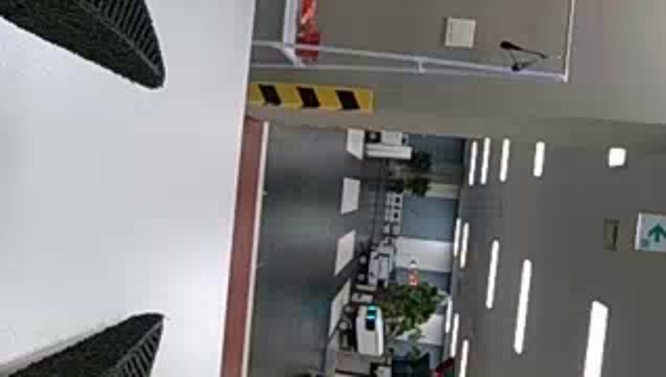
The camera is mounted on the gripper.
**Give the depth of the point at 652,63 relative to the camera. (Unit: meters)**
1.88 m from the camera.

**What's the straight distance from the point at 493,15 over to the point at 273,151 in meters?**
Roughly 1.86 m in a straight line.

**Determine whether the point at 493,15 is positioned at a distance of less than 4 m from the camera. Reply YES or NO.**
YES

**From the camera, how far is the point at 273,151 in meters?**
Somewhere near 3.37 m.

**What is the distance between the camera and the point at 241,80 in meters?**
Maybe 0.55 m.

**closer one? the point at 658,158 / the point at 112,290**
The point at 112,290.

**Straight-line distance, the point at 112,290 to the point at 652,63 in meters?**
They're about 2.24 m apart.

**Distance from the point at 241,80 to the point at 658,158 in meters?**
Just about 3.49 m.

